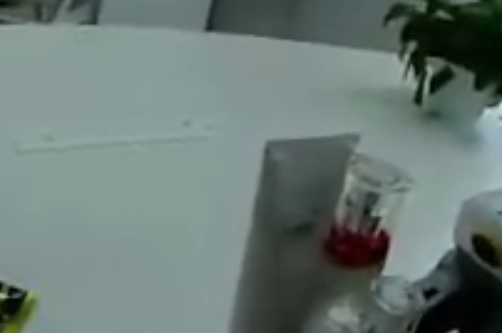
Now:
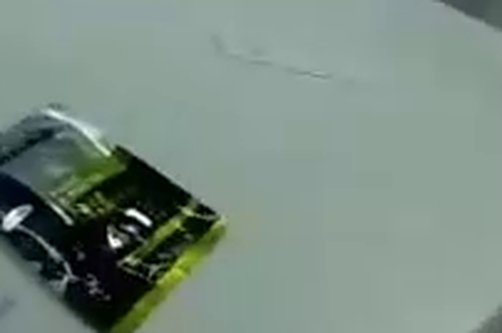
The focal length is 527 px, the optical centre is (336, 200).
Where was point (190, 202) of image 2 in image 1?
[2, 288]
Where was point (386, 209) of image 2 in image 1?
[181, 243]
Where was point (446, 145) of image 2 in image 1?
[240, 168]
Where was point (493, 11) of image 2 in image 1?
[309, 23]
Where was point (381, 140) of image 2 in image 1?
[173, 183]
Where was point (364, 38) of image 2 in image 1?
[153, 94]
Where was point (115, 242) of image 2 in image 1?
out of view
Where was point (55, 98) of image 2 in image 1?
out of view
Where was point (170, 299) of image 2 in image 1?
out of view
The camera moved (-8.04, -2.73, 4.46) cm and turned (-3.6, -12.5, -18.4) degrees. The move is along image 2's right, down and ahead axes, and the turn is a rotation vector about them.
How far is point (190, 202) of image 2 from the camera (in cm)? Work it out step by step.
Match in image 1: (2, 288)
Lens distortion: too large to triangulate
Depth ≈ 32.9 cm
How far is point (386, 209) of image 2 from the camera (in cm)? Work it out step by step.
Match in image 1: (181, 243)
Lens distortion: too large to triangulate
Depth ≈ 43.2 cm
